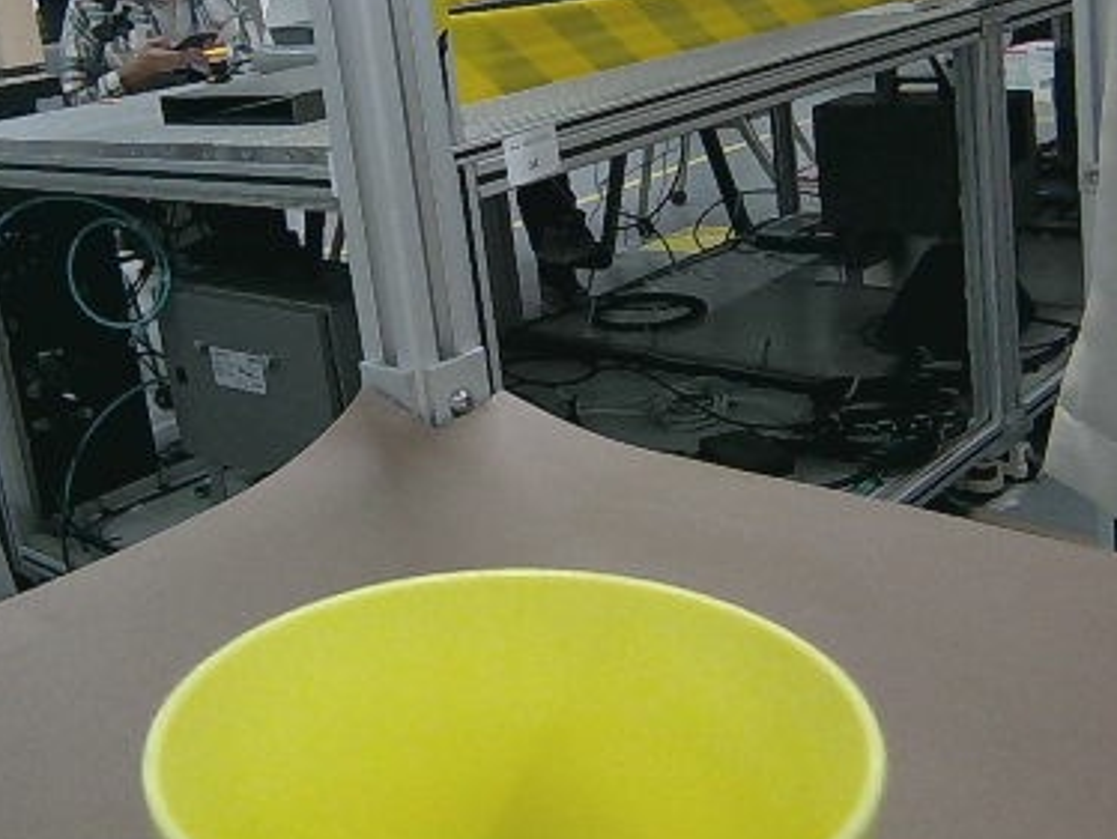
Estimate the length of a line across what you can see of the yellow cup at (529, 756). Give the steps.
True size ≈ 8.7 cm
Edge pixels: (144, 756), (882, 756)
Apparent size = 882 − 144 = 738 px
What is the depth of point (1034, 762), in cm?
27.7
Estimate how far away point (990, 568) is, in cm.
35.2
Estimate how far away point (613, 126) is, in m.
1.544
